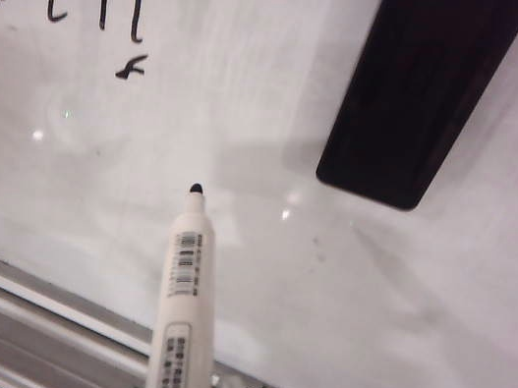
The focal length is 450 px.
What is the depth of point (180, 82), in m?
0.24
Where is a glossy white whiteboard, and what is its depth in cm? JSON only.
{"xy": [219, 138], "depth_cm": 25.2}
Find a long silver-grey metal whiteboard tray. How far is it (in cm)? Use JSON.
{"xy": [2, 304], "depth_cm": 40.6}
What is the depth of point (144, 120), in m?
0.26
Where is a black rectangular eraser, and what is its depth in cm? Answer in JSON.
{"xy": [416, 99], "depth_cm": 18.2}
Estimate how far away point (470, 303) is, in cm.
25.7
